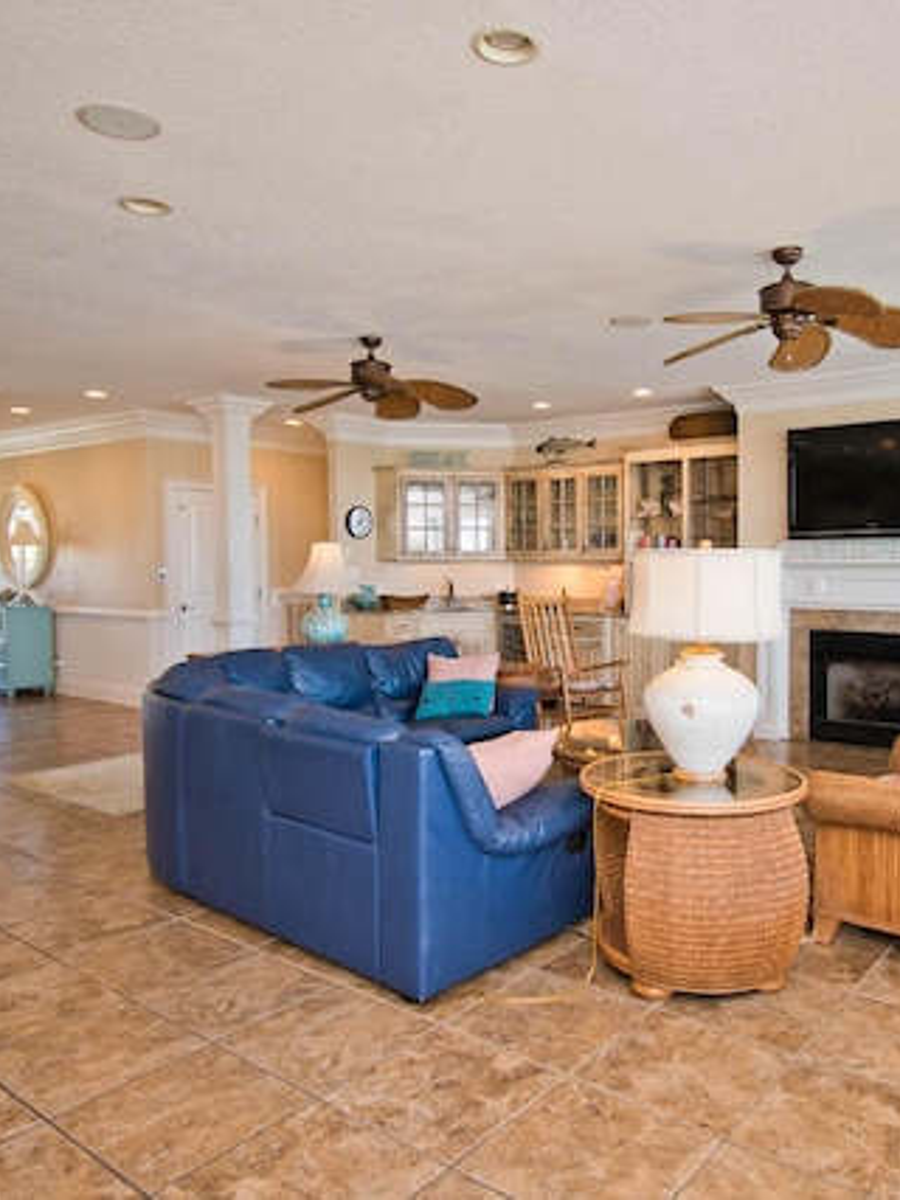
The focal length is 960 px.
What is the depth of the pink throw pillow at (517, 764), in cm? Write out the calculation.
Edge pixels: (477, 771), (557, 733)
Real size ≈ 28.5 cm
Size in the image = √((557 − 477)² + (771 − 733)²) = 89 px
Distance = focal length × real size / size in the image = 960 × 28.5 / 89 = 307.4 cm
